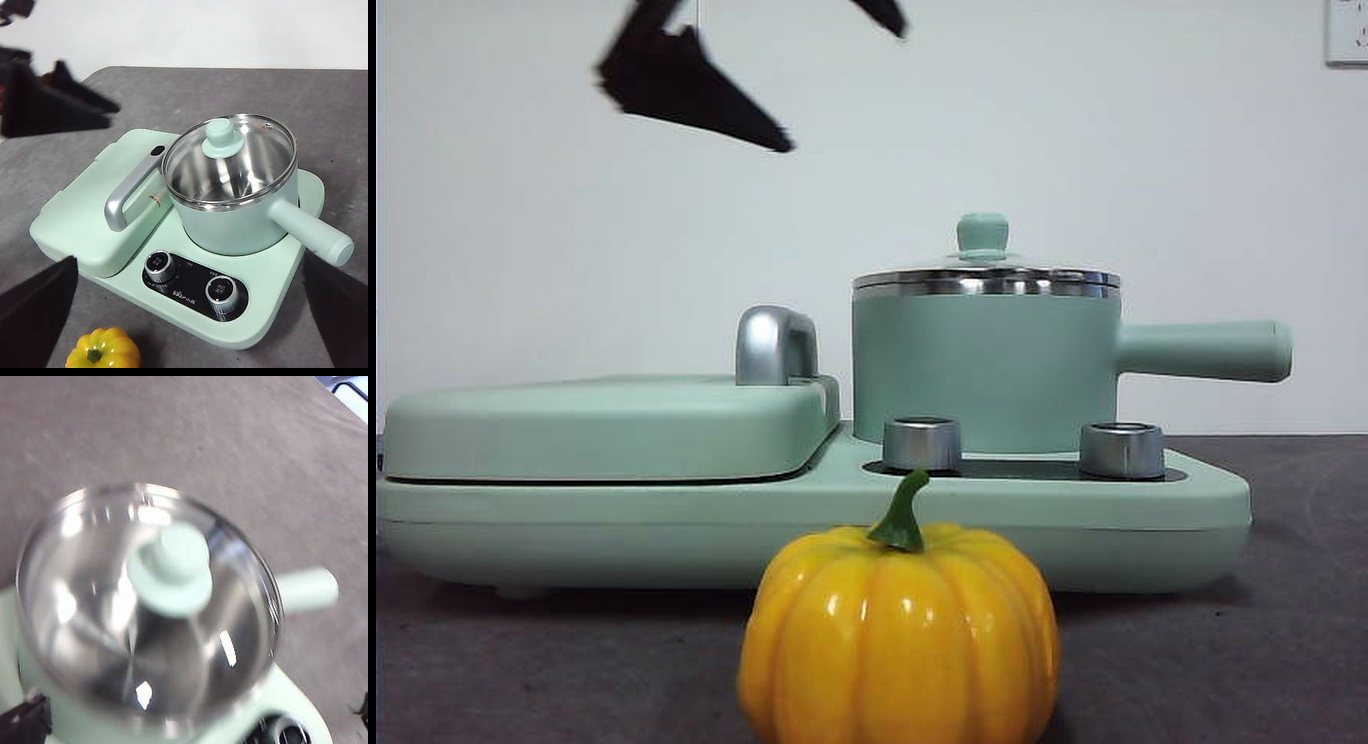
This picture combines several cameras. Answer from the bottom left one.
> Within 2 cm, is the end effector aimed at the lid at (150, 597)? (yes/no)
no
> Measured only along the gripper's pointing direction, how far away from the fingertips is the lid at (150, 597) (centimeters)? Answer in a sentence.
In the pointing direction, the distance still to close between the jaws and the lid at (150, 597) is 10.9 cm.
